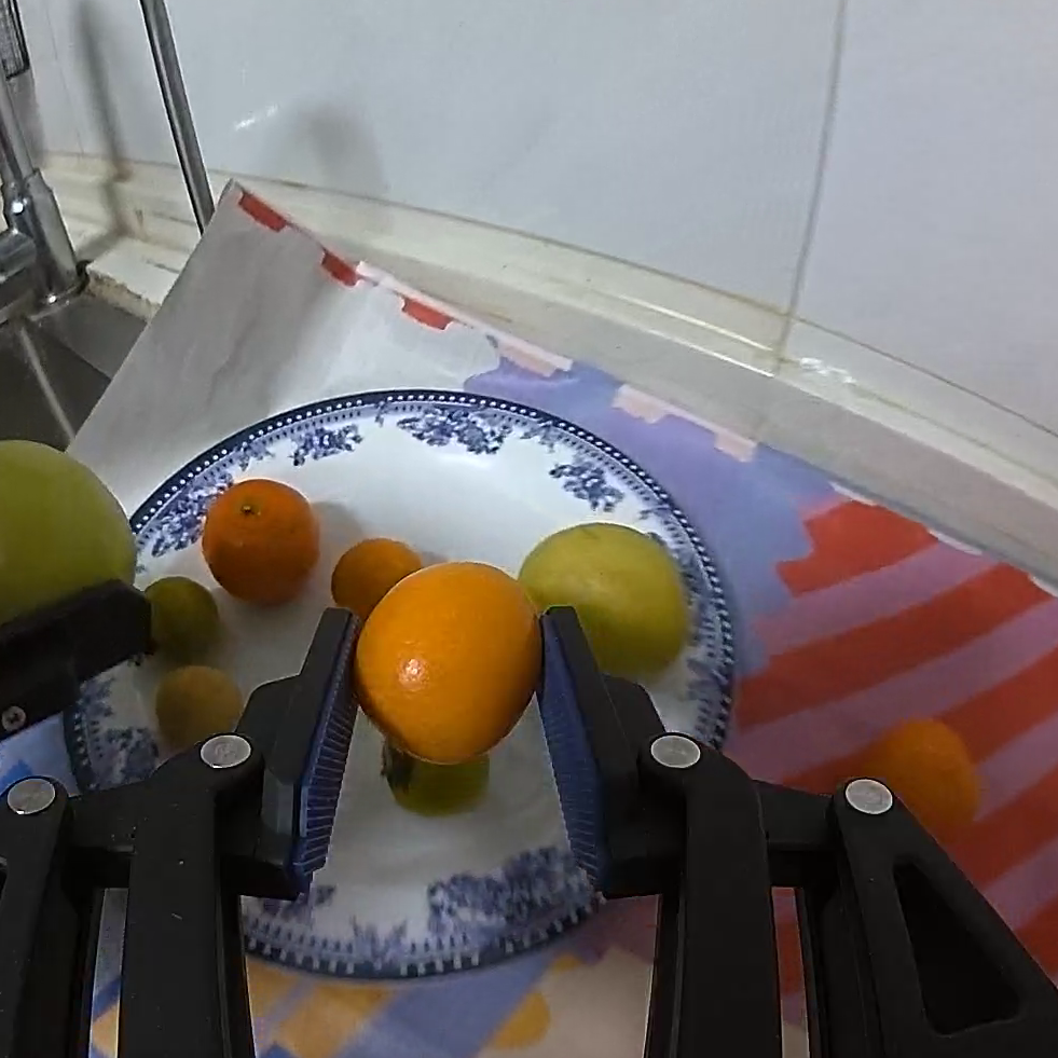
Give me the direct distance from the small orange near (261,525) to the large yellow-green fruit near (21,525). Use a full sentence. The small orange near (261,525) and the large yellow-green fruit near (21,525) sit about 99 mm from each other.
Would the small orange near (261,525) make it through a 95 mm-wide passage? Yes.
